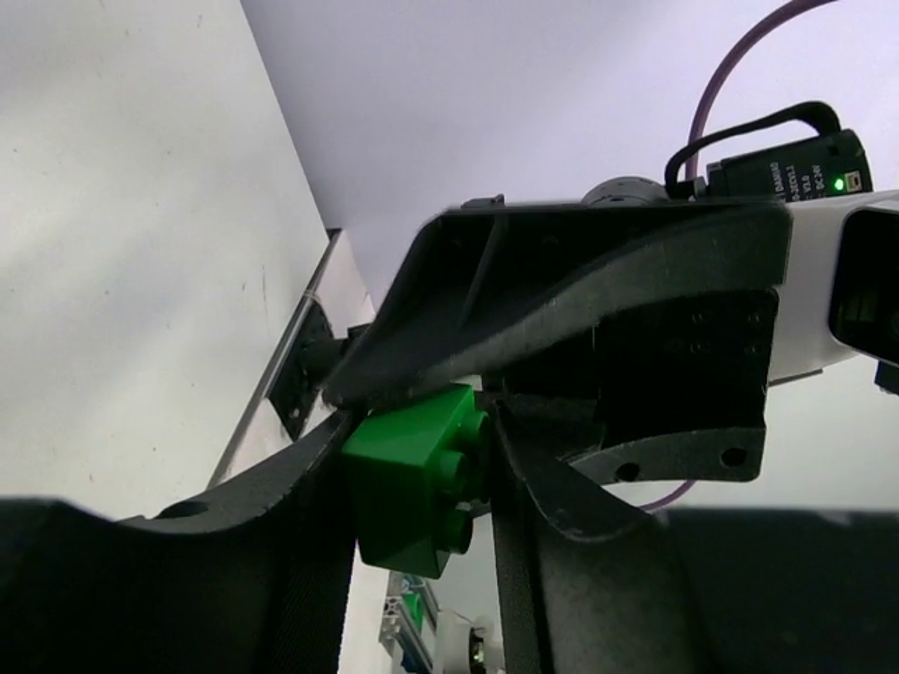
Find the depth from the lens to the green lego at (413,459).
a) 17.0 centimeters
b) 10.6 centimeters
b
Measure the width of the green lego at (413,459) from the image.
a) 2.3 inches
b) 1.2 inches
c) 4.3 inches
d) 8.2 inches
b
